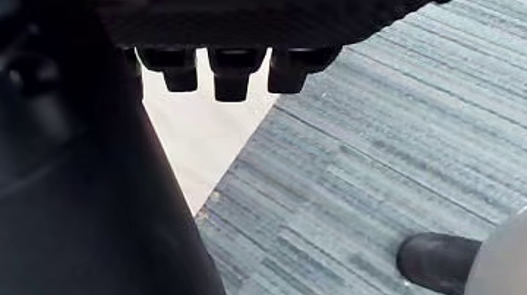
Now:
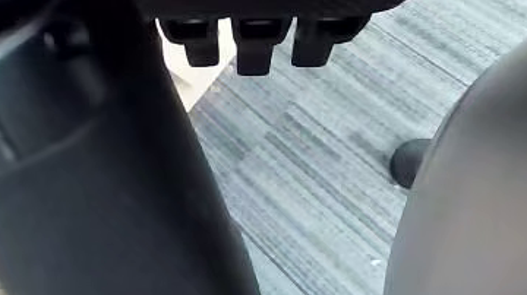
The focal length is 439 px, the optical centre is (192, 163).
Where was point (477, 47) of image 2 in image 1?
[457, 166]
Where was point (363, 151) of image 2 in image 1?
[366, 273]
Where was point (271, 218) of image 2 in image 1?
out of view
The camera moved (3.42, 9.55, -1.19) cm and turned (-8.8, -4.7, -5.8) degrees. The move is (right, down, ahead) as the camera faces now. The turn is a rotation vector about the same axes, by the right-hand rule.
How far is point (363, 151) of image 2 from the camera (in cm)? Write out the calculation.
In image 1: (366, 273)
Lens distortion: small
Corrected for the turn = (366, 273) rotated by (8.8, 4.7, 5.8) degrees = (394, 225)
Parallax in y = 225 − 151 = 74 px
Pixels from centre = 225 − 163 = 62 px
Depth = (focal length × move down − pixels from centre × move ahead) / parallax = (439 × 9.55 − 62 × (-1.19)) / 74 = (4192.45 − (-73.78)) / 74 = 4266.23 / 74 = 57.7 cm
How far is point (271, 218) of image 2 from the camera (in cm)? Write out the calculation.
In image 1: out of view, so can't triangulate
Depth ≈ 61.4 cm
